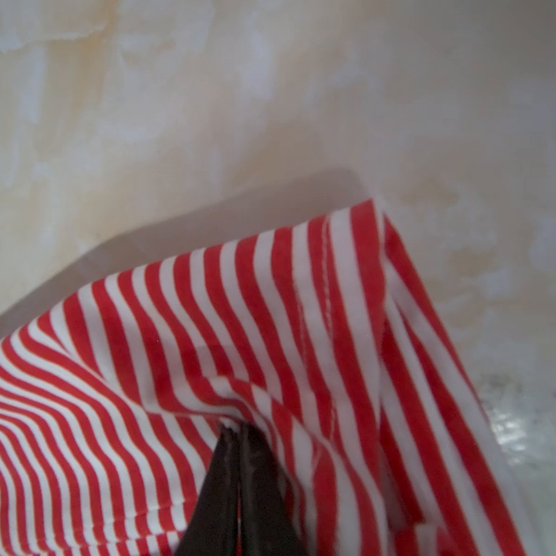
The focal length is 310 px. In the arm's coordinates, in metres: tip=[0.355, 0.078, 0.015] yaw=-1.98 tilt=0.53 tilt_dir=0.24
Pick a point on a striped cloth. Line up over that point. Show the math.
Striped cloth: pixel (285, 331)
Where the gripper would land: (239, 434)
Error right in the image ~ 0.017 m
Error up in the image ~ 0.036 m
Image right, in the arm's axes = (cos(yaw), sin(yaw)) = (cos(-1.98), sin(-1.98)) = (-0.398, -0.917)
Image up, in the arm's axes = (-sin(yaw), cos(yaw)) = (0.917, -0.398)
Move = error right * image right + error up * image up = 0.017 * (-0.398, -0.917) + 0.036 * (0.917, -0.398) = (0.026, -0.030) m
Goal = tip + move = (0.355, 0.078) + (0.026, -0.030) = (0.381, 0.048) m
Distance to move = sqrt(0.026**2 + (-0.030)**2) = 0.040 m
Lined up before moving (within 0.02 m)? 0.040 >= 0.02, so no
